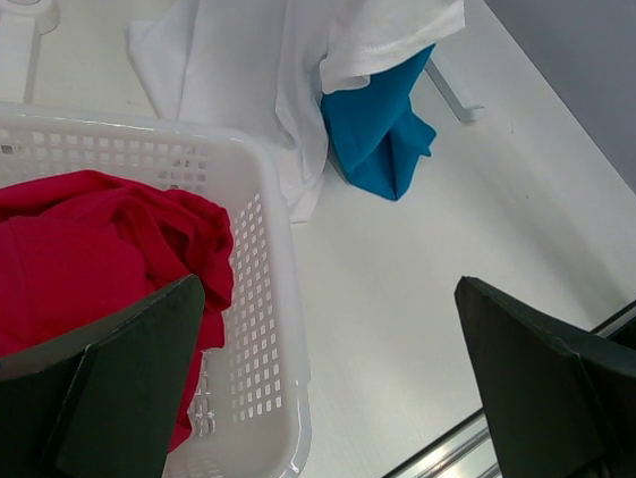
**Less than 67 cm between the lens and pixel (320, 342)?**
yes

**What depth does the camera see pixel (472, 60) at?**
around 71.5 cm

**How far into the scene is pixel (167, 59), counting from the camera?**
around 49.2 cm

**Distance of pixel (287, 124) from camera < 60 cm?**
yes

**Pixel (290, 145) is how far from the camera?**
around 44.9 cm

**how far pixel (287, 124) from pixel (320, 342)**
around 21.7 cm

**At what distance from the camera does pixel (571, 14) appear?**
around 77.7 cm

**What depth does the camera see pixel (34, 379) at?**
around 6.9 cm

